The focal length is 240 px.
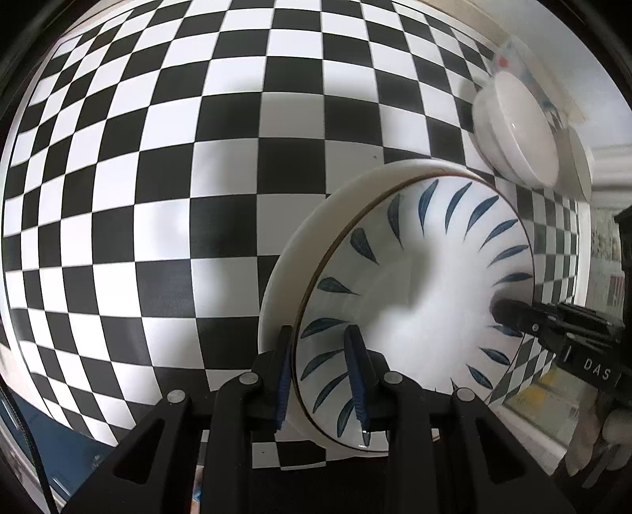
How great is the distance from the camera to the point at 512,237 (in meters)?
0.117

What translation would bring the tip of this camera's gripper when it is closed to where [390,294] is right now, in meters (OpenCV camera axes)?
(0.040, -0.020, 0.002)

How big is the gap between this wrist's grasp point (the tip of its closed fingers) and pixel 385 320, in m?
0.038

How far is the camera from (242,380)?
7.1cm

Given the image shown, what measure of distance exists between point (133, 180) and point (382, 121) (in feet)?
0.608

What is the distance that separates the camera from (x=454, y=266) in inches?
5.39

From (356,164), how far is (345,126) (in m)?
0.030

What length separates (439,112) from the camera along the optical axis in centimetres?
16.3

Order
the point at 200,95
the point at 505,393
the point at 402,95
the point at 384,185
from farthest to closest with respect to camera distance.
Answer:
the point at 505,393
the point at 402,95
the point at 200,95
the point at 384,185

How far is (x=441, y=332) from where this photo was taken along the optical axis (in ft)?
0.462

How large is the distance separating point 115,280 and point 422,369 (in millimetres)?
218

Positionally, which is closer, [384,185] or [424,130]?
[384,185]

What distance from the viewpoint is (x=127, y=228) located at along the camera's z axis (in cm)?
12.6

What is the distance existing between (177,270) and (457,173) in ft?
0.577

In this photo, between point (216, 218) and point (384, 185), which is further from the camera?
point (216, 218)

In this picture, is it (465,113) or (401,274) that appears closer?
(401,274)

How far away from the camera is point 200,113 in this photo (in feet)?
0.422

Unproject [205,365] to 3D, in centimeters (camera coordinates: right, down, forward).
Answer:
(-8.0, 6.8, 14.8)

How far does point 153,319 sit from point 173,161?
10.7 cm

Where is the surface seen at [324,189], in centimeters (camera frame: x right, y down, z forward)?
(0.3, -5.2, 15.3)

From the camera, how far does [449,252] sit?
0.440 ft

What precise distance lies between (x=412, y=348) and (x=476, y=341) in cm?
5.3

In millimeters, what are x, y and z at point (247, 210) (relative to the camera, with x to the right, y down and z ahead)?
(-45, -37, 144)

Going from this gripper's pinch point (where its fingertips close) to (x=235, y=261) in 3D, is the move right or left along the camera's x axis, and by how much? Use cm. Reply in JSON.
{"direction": "left", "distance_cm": 5.2}

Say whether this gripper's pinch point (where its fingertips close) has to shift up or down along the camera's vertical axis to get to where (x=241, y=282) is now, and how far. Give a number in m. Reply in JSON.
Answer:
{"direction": "up", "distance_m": 0.027}

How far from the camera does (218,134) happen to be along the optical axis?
13.4 centimetres

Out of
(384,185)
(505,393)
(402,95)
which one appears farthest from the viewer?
(505,393)
